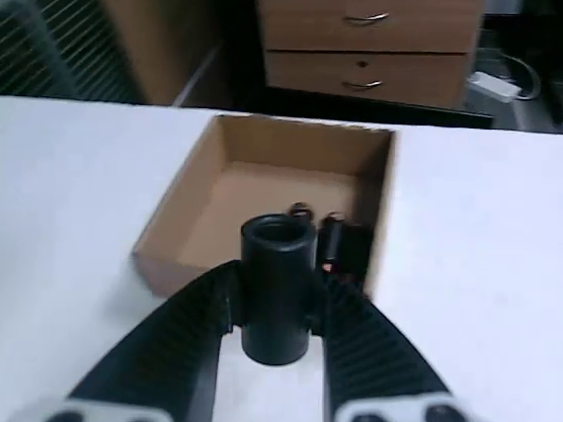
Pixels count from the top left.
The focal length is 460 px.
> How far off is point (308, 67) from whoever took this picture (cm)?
It's 122.7 centimetres away.
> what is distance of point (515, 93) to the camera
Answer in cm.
That's 159.9 centimetres.
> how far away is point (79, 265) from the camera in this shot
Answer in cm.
35.9 centimetres.
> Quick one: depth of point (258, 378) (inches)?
Roughly 11.1 inches.
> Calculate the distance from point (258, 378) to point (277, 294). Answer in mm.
The distance is about 178 millimetres.
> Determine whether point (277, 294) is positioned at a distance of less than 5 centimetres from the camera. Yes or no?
No.
